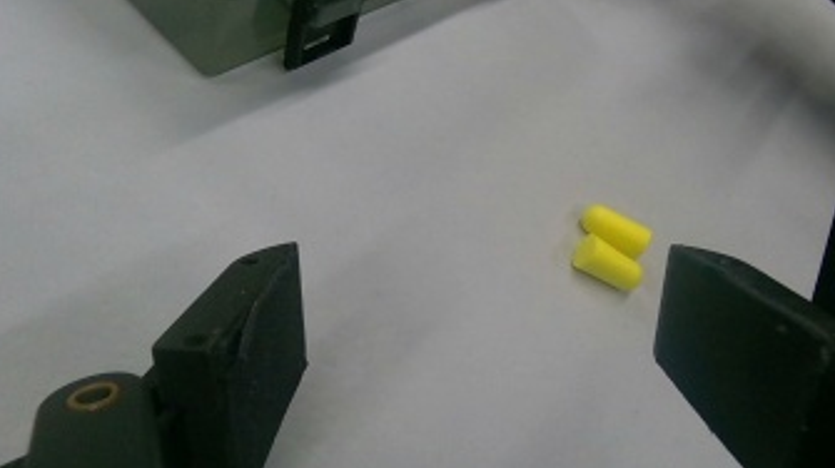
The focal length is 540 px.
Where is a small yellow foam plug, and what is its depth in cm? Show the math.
Location: (599, 260)
Opposite edges: (580, 248), (638, 283)
Span in the image = √((638 - 580)² + (283 - 248)²) = 68 px
True span ≈ 2.4 cm
Depth = focal length × true span / span in the image = 540 × 2.4 / 68 = 19.1 cm
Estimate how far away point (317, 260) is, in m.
0.151
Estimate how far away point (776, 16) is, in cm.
38.0
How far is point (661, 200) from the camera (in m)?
0.230
